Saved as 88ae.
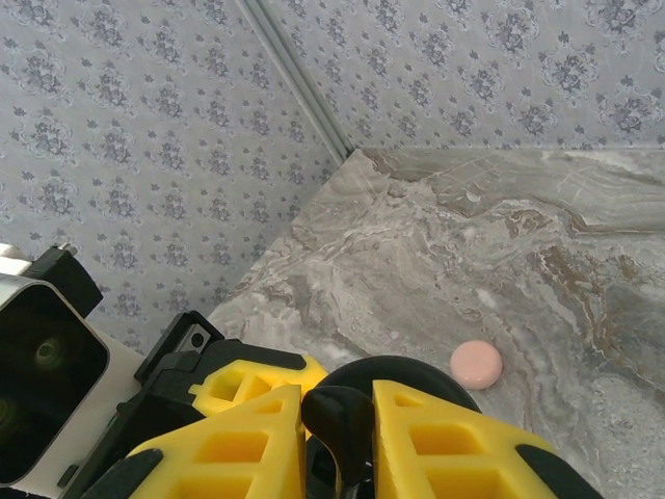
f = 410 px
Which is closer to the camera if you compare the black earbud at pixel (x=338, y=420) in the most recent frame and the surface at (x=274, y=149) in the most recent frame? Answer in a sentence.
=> The black earbud at pixel (x=338, y=420) in the most recent frame sits closer.
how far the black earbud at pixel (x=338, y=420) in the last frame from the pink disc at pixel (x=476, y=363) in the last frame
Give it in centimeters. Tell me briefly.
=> Just about 34.7 centimetres.
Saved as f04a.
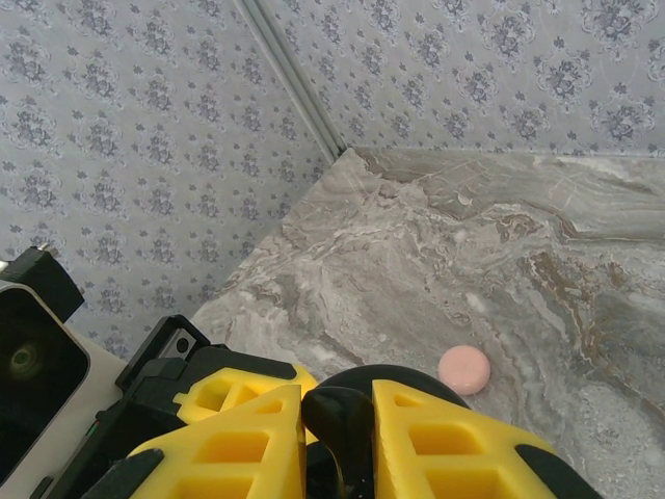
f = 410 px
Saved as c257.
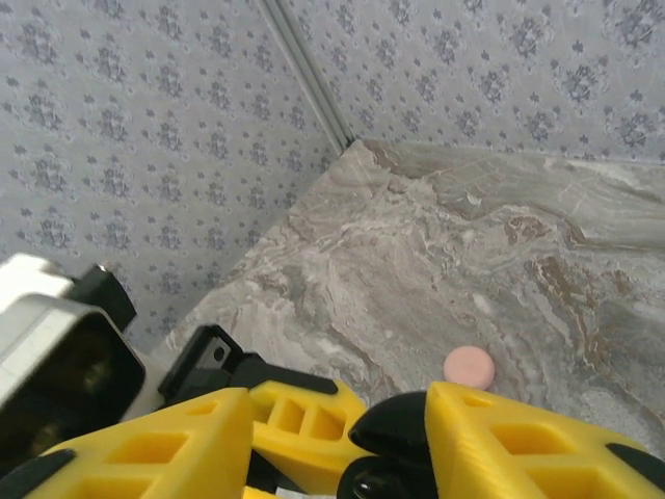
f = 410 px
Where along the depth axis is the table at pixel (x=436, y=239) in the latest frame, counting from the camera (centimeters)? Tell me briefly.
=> Around 56.2 centimetres.
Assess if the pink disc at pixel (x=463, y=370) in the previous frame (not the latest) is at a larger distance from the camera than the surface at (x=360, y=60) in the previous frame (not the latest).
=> No
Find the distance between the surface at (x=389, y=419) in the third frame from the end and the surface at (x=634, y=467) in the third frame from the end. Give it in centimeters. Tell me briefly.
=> Straight line: 33.4 centimetres.
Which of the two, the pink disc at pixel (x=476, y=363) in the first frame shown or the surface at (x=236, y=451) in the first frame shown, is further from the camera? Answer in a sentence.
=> That would be the pink disc at pixel (x=476, y=363) in the first frame shown.
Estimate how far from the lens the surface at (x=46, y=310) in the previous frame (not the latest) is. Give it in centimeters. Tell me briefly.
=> About 10.8 centimetres from the camera.
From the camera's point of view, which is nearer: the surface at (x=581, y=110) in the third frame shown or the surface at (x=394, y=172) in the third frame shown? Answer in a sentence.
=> It looks like the surface at (x=581, y=110) in the third frame shown is nearer.
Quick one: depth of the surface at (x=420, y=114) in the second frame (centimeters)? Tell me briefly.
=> Looks like 68.9 centimetres.
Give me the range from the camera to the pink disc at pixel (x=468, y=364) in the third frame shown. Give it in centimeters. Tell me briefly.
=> About 40.4 centimetres from the camera.
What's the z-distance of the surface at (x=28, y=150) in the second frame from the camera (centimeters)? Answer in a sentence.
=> It's roughly 56.5 centimetres from the lens.
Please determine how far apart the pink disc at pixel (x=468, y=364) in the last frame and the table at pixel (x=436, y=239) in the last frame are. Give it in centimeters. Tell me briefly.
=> 20.4 centimetres or so.
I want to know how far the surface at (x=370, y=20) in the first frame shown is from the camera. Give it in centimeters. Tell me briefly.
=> About 61.7 centimetres.
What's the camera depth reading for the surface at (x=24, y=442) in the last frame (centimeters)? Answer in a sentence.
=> It's roughly 9.3 centimetres from the lens.
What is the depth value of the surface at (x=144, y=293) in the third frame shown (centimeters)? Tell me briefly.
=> Roughly 71.8 centimetres from the viewpoint.
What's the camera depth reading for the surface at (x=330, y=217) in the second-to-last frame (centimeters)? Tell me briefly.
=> Roughly 71.1 centimetres from the viewpoint.
